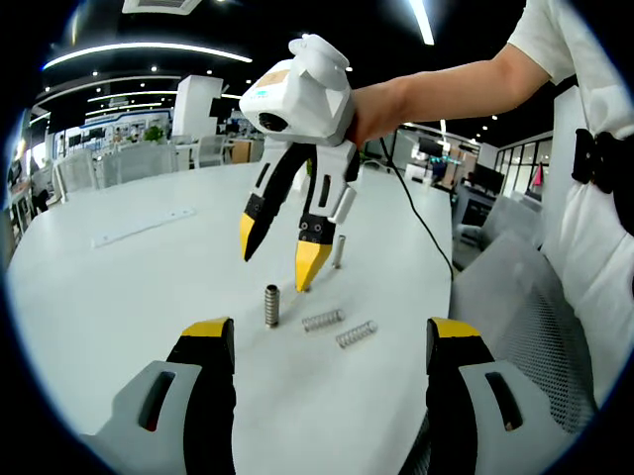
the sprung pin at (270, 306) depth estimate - 20.4 cm
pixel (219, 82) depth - 417.7 cm
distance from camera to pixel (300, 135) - 14.7 cm
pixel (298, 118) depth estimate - 12.1 cm
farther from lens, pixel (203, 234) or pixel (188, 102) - pixel (188, 102)
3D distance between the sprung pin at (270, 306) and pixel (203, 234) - 26.7 cm
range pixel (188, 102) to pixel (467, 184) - 648.7 cm
